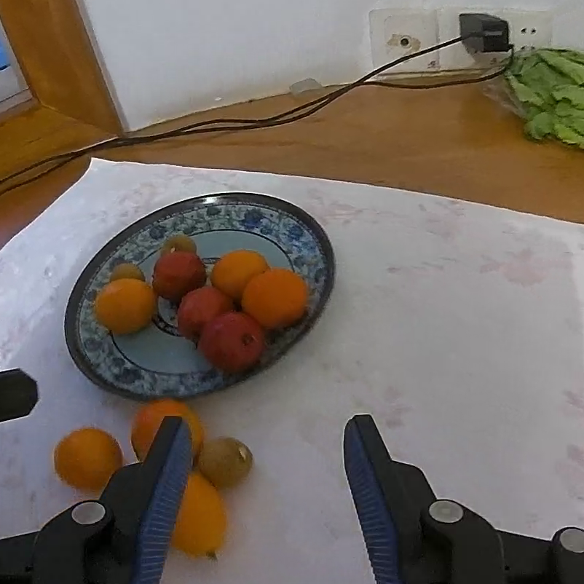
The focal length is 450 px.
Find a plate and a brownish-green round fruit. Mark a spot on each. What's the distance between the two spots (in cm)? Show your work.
Plate: at (150, 363), depth ~ 25.4 cm
Brownish-green round fruit: at (226, 462), depth ~ 19.1 cm
Difference in the image plane ~ 6.2 cm
Depth difference = 25.4 - 19.1 = 6.3 cm
Distance = sqrt(difference in the image plane**2 + depth difference**2) = sqrt(6.2**2 + 6.3**2) = 8.8 cm
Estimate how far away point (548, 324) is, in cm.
22.3
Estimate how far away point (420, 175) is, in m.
0.354
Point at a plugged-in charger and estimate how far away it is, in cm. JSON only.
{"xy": [481, 31], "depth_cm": 39.5}
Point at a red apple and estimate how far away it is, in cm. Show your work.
Position in the image: (231, 344)
Edges: (211, 320), (255, 364)
Span in pixels = sqrt((255 - 211)**2 + (364 - 320)**2) = 62 px
Physical span ~ 3.1 cm
Distance = focal length * physical span / span in pixels = 450 * 3.1 / 62 = 22.5 cm
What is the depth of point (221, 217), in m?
0.327
